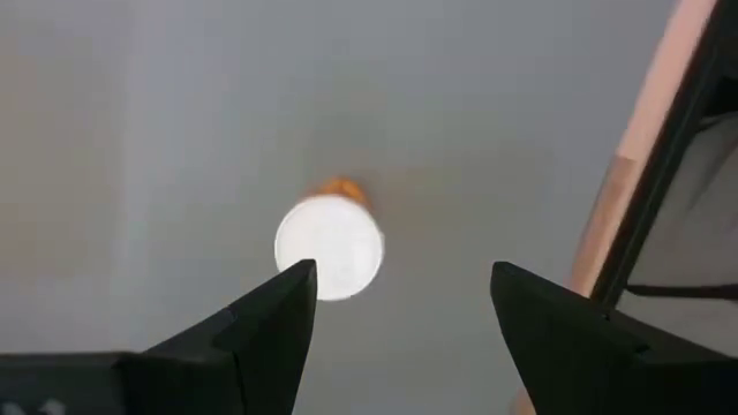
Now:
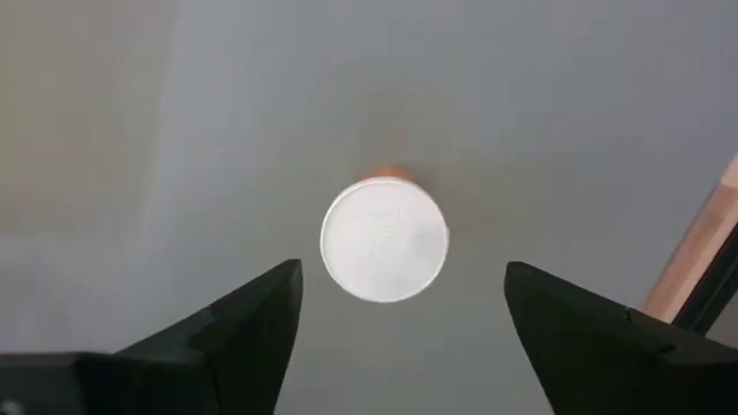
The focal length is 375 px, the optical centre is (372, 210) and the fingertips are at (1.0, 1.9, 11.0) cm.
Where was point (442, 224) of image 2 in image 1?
[376, 232]
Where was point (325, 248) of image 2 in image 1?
[279, 256]
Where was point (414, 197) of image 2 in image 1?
[351, 211]
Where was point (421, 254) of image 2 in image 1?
[361, 257]
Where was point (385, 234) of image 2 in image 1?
[329, 243]
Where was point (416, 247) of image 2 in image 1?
[355, 252]
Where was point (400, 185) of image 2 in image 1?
[339, 201]
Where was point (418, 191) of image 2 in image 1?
[354, 206]
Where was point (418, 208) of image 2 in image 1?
[354, 220]
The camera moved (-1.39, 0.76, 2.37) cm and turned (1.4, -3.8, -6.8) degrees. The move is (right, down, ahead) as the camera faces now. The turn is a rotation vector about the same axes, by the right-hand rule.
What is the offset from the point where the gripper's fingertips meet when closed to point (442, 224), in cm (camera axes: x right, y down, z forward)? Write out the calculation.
In image 1: (376, 232)
Lens distortion: small
Without the rotation = (376, 232) rotated by (-1.4, 3.8, 6.8) degrees = (398, 243)
Parallax in x = 398 - 442 = -44 px
Pixels from centre = 398 - 372 = 26 px
Depth = (focal length * move right - pixels from centre * move ahead) / parallax = (375 * (-1.39) - 26 * 2.37) / (-44) = (-521.25 - 61.62) / (-44) = -582.87 / (-44) = 13.2 cm
Right of the camera = (x - centre x) * depth / focal length = (442 - 372) * 13.2 / 375 = 2.5 cm
Down from the camera = (y - centre y) * depth / focal length = (224 - 210) * 13.2 / 375 = 0.5 cm
From the fingertips = (right, down, depth) - fingertips = (2.5, 0.5, 13.2) - (1.0, 1.9, 11.0) = (1.5, -1.4, 2.2) cm
If I closed now, would that point be between the fingertips? no
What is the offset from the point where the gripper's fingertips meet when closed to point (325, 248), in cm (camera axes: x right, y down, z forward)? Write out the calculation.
In image 1: (279, 256)
Lens distortion: small
Without the rotation = (279, 256) rotated by (-1.4, 3.8, 6.8) degrees = (299, 255)
Parallax in x = 299 - 325 = -26 px
Pixels from centre = 299 - 372 = -73 px
Depth = (focal length * move right - pixels from centre * move ahead) / parallax = (375 * (-1.39) - (-73) * 2.37) / (-26) = (-521.25 - (-173.01)) / (-26) = -348.24 / (-26) = 13.4 cm
Right of the camera = (x - centre x) * depth / focal length = (325 - 372) * 13.4 / 375 = -1.7 cm
Down from the camera = (y - centre y) * depth / focal length = (248 - 210) * 13.4 / 375 = 1.4 cm
From the fingertips = (right, down, depth) - fingertips = (-1.7, 1.4, 13.4) - (1.0, 1.9, 11.0) = (-2.7, -0.5, 2.4) cm
If I closed now, would that point be between the fingertips? no
